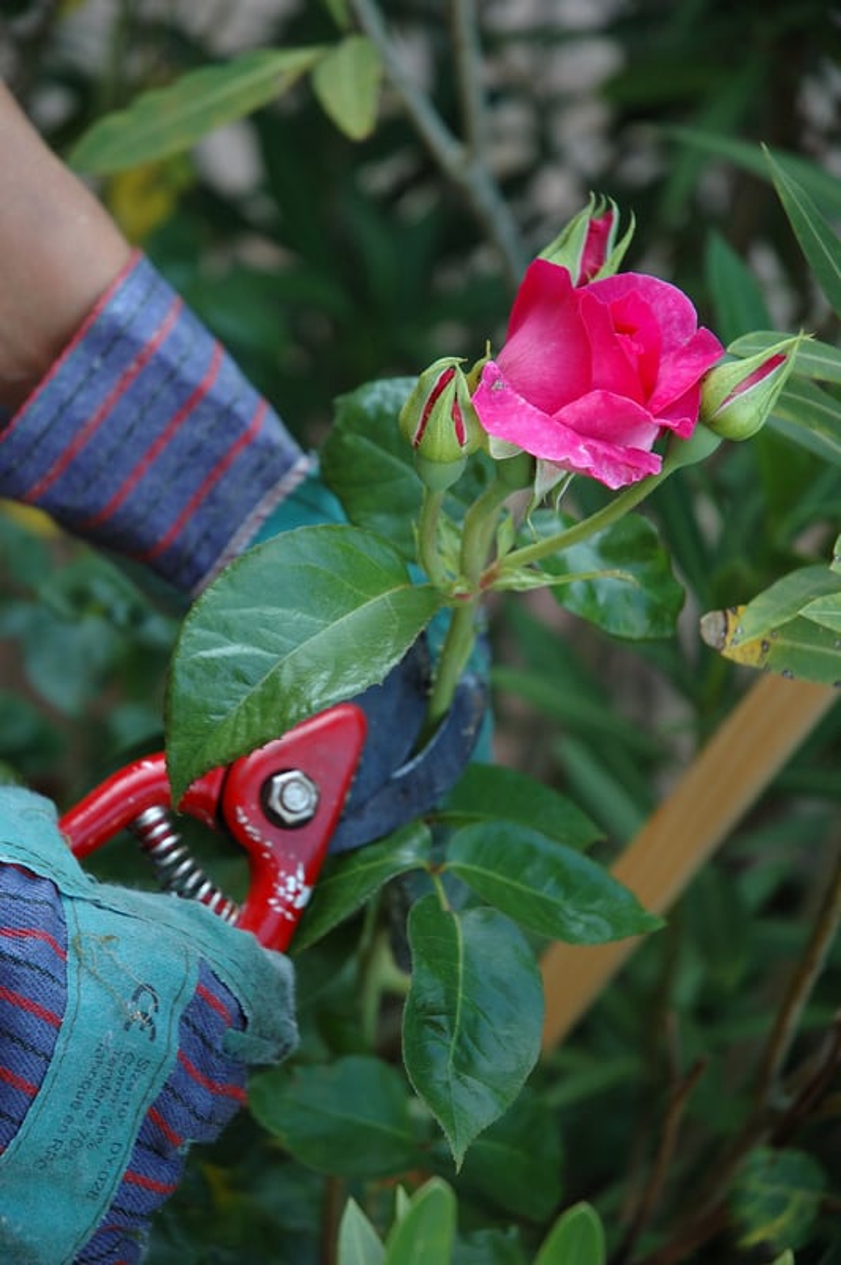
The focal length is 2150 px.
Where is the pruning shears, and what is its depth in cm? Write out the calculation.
Location: (293, 796)
Edges: (78, 856), (482, 717)
Apparent size = √((482 - 78)² + (856 - 717)²) = 427 px
Actual size ≈ 12.8 cm
Depth = focal length × actual size / apparent size = 2150 × 12.8 / 427 = 64.4 cm
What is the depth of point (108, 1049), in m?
0.57
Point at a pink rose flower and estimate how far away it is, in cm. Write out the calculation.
Location: (596, 373)
Edges: (476, 411), (710, 332)
Apparent size = √((710 - 476)² + (411 - 332)²) = 247 px
Actual size ≈ 6.3 cm
Depth = focal length × actual size / apparent size = 2150 × 6.3 / 247 = 54.8 cm
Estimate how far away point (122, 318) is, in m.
0.70
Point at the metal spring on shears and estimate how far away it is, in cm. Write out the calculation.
Location: (179, 864)
Edges: (138, 816), (231, 922)
Apparent size = √((231 - 138)² + (922 - 816)²) = 141 px
Actual size ≈ 4.2 cm
Depth = focal length × actual size / apparent size = 2150 × 4.2 / 141 = 64.0 cm
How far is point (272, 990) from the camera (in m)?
0.62
